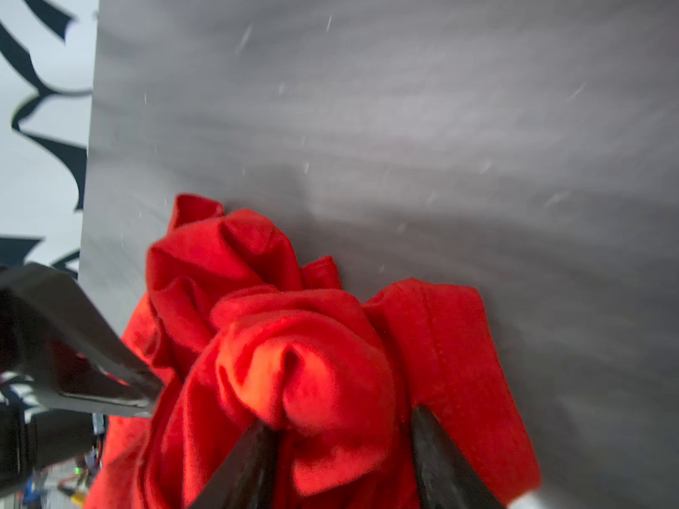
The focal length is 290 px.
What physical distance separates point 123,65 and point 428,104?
438mm

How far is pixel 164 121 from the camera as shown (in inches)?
11.05

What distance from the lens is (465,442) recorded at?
80 millimetres

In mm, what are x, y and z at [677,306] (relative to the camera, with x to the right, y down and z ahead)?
(88, 13, 72)

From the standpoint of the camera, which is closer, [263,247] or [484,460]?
[484,460]

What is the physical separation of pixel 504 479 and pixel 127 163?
437mm

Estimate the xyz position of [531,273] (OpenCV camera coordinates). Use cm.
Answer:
(6.3, 0.6, 9.2)

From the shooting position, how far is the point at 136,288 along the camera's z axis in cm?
32.5

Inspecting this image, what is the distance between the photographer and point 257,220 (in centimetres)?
14.0

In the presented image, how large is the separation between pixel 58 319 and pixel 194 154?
15.4 cm

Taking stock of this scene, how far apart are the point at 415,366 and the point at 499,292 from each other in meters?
0.039

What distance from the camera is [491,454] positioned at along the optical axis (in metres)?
0.079

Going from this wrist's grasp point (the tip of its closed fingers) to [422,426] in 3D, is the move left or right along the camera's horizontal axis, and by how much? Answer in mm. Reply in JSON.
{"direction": "right", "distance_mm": 23}

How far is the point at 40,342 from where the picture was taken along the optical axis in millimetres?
128

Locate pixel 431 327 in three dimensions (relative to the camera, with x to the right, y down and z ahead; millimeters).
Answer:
(30, 22, 92)

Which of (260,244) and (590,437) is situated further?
(260,244)

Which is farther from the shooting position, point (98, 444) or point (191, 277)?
point (98, 444)

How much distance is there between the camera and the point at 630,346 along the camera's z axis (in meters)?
0.078

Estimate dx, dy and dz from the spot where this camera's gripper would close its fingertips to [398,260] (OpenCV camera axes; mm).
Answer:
(24, -49, 27)

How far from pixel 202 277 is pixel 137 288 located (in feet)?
0.805

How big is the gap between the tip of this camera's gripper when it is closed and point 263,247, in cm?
7.8

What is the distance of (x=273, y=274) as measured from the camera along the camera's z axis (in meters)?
0.139

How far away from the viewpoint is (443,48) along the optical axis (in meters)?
0.110

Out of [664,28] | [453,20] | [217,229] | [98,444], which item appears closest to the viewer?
[664,28]

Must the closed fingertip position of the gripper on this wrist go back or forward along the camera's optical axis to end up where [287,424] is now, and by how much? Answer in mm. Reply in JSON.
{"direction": "back", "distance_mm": 19}

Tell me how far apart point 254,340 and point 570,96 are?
0.116 meters

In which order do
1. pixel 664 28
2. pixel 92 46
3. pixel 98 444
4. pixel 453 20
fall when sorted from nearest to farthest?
pixel 664 28 < pixel 453 20 < pixel 98 444 < pixel 92 46
